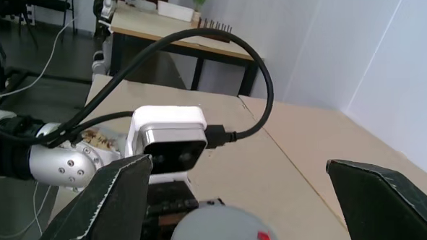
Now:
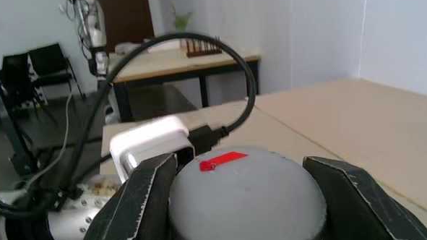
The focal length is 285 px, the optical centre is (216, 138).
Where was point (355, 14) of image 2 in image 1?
[364, 56]
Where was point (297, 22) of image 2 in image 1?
[309, 42]
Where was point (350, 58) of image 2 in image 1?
[344, 93]
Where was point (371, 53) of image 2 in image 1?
[364, 96]
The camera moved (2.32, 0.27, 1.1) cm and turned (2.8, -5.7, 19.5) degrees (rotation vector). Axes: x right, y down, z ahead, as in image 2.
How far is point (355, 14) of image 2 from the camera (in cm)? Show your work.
In image 1: (364, 56)
Lens distortion: small
Corrected for the turn = (364, 56) rotated by (-2.8, 5.7, -19.5) degrees = (363, 16)
Disparity in x = 363 - 355 = 8 px, too small to triangulate
Estimated depth ~ 80.8 cm
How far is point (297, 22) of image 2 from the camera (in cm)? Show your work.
In image 1: (309, 42)
Lens distortion: small
Corrected for the turn = (309, 42) rotated by (-2.8, 5.7, -19.5) degrees = (303, 24)
Disparity in x = 303 - 297 = 6 px, too small to triangulate
Estimated depth ~ 102.8 cm
